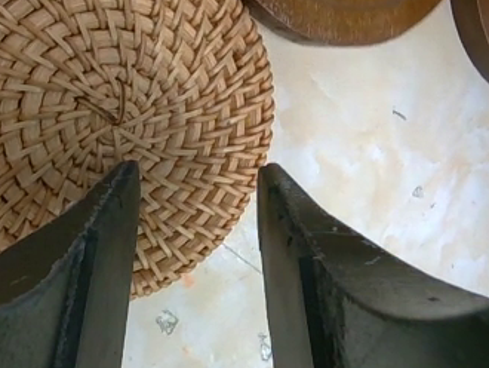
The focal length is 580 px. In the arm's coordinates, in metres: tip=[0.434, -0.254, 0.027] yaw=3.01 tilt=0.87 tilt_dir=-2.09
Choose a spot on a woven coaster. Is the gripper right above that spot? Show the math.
Woven coaster: at (91, 49)
Where the gripper would land: (182, 171)
Error right in the image ≈ -0.025 m
Error up in the image ≈ 0.033 m
Image right, in the arm's axes = (cos(yaw), sin(yaw)) = (cos(3.01), sin(3.01)) = (-0.991, 0.131)
Image up, in the arm's axes = (-sin(yaw), cos(yaw)) = (-0.131, -0.991)
Move = error right · image right + error up · image up = -0.025 · (-0.991, 0.131) + 0.033 · (-0.131, -0.991) = (0.020, -0.036) m
Target = tip + move = (0.434, -0.254) + (0.020, -0.036) = (0.454, -0.290) m
Length of the move = √(0.020² + (-0.036)²) = 0.041 m
Lined up (within 0.02 m)? 0.041 ≥ 0.02, so no
